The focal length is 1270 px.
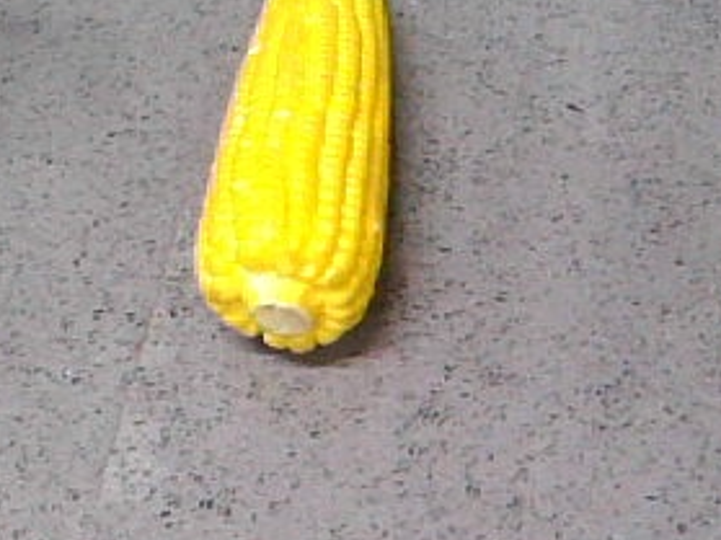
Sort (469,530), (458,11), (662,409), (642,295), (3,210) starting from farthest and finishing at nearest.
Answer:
(458,11) > (3,210) > (642,295) > (662,409) > (469,530)

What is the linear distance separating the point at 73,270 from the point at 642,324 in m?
0.17

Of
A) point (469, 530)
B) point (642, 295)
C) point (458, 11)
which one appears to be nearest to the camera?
point (469, 530)

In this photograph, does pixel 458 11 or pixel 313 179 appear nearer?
pixel 313 179

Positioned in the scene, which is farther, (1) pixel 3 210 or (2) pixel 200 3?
(2) pixel 200 3

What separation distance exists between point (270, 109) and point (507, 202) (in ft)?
0.28

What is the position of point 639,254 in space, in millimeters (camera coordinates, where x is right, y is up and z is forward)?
(85, 5, 386)

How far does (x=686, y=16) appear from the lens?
0.46 metres

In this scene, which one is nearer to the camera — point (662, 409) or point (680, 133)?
point (662, 409)

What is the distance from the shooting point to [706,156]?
16.27 inches

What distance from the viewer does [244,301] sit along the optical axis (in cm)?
34.0

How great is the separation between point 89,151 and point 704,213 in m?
0.20

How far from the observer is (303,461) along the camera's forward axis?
0.34 metres

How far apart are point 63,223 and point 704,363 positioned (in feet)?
0.66

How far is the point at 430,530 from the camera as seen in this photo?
1.073 feet

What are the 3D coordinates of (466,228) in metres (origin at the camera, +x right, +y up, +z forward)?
(0.033, 0.013, 0.396)

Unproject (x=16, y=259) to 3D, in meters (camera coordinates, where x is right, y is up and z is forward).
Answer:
(-0.106, 0.003, 0.396)

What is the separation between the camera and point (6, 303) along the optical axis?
384 mm

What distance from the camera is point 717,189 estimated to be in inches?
15.84

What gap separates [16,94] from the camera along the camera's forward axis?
448 mm

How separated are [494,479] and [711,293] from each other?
9.2 cm

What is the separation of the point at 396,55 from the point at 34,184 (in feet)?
0.44

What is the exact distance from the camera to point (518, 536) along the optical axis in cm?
32.5
